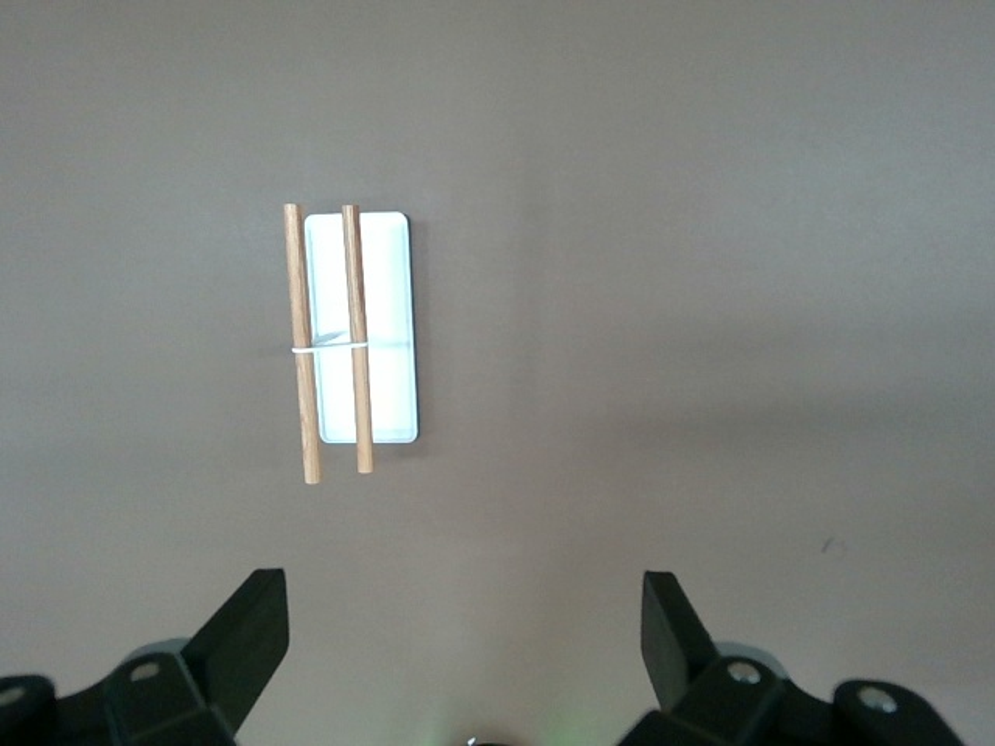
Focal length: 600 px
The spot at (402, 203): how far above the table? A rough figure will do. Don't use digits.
zero centimetres
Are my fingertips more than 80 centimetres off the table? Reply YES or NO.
NO
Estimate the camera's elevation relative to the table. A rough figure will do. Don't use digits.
sixty-three centimetres
